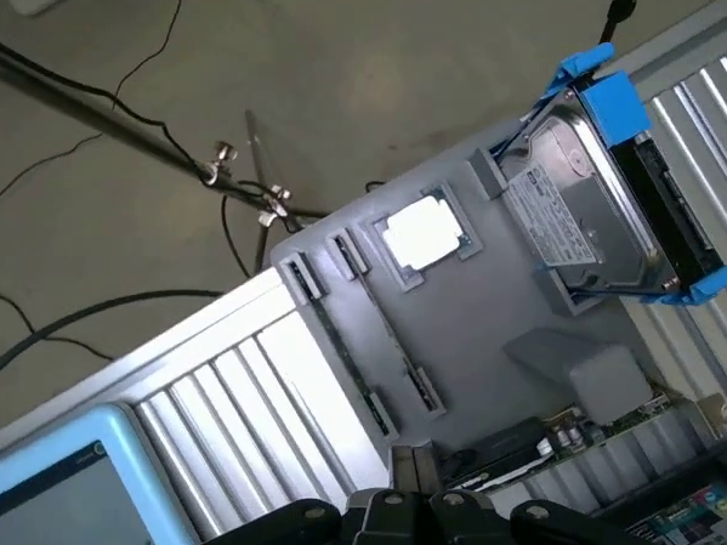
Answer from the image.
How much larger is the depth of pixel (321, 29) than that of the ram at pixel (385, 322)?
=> Around 88.2 cm, I think.
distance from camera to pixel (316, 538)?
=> I'd say 9.7 cm.
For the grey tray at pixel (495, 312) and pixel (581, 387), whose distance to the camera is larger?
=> The farther one is the grey tray at pixel (495, 312).
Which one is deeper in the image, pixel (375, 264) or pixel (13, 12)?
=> Probably pixel (13, 12).
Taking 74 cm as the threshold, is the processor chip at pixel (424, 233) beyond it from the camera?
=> Nope
